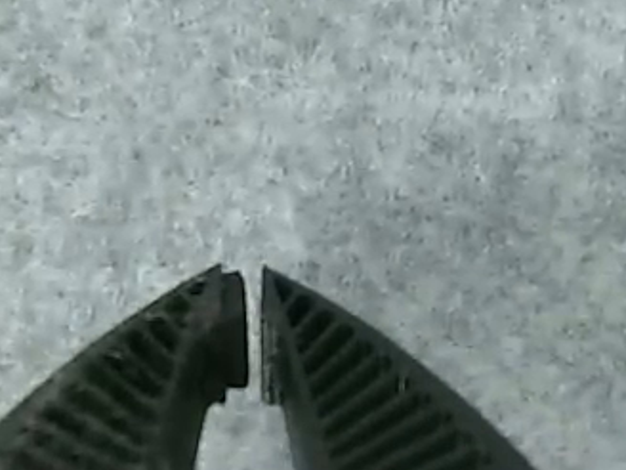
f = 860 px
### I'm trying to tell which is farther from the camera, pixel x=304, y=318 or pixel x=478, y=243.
pixel x=478, y=243

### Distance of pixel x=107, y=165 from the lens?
144 mm

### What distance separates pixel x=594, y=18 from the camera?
145 mm

